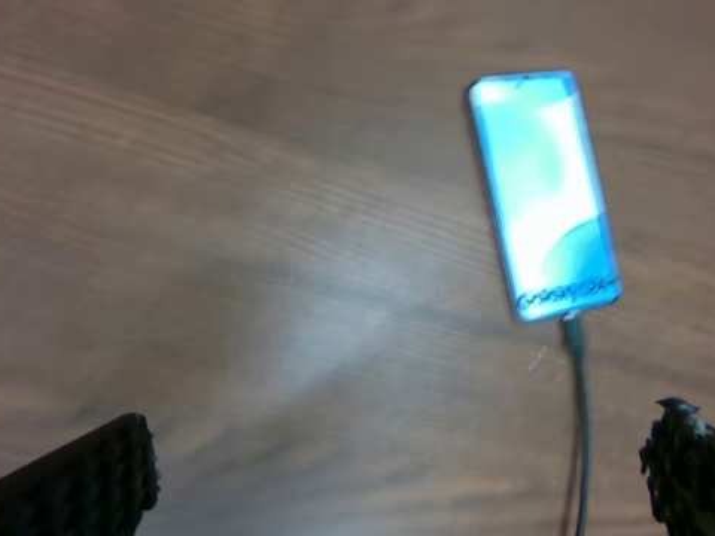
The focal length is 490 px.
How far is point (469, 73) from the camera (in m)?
0.318
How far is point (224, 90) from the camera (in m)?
0.278
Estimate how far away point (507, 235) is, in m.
0.301
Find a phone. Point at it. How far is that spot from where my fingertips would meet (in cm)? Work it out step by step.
Where the fingertips would meet: at (382, 440), depth ~ 9.5 cm
Phone: at (559, 261), depth ~ 30.6 cm
Forward = object depth - fingertip depth = 30.6 - 9.5 = 21.1 cm
Right of the fingertips ~ 11.0 cm
Down from the fingertips ~ -3.9 cm
Straight-line distance = sqrt(forward**2 + right**2 + down**2) = sqrt(21.1**2 + 11.0**2 + (-3.9)**2) = 24.1 cm
